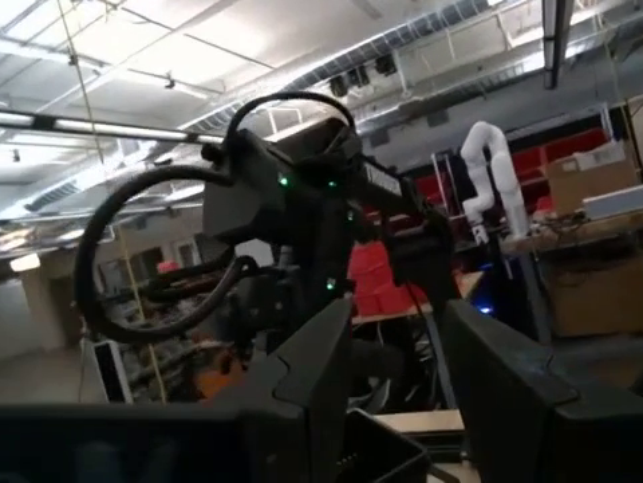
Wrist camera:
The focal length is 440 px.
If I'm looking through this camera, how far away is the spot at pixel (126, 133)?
roughly 423.6 cm
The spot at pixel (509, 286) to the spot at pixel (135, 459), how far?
roughly 283.3 cm
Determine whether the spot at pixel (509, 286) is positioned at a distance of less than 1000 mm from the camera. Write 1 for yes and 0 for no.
0
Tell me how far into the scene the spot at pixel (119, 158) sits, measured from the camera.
roughly 510.4 cm
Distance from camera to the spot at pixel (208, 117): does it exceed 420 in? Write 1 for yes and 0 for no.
0
